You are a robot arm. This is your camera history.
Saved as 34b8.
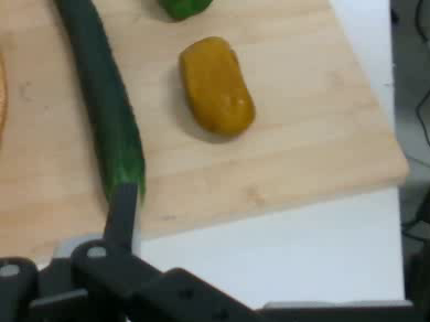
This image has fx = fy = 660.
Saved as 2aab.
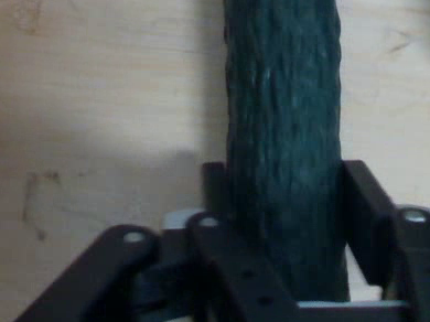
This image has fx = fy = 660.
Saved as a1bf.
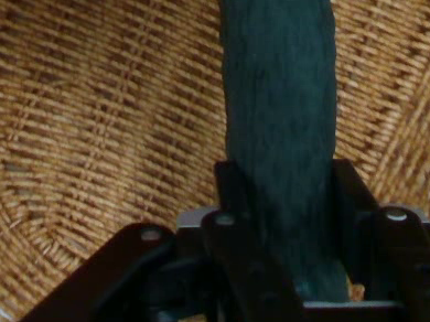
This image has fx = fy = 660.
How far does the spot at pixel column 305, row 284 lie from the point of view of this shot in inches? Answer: 6.9
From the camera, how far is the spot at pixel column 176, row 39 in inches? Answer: 10.8
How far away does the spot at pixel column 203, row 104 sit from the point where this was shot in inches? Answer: 11.0
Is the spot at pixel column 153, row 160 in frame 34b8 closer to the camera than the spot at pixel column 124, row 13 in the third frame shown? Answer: no
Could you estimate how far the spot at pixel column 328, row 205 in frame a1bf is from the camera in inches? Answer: 7.1
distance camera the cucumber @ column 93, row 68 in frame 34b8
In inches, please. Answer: 22.5
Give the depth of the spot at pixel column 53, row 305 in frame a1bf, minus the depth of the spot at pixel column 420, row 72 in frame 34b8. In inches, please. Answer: -62.3
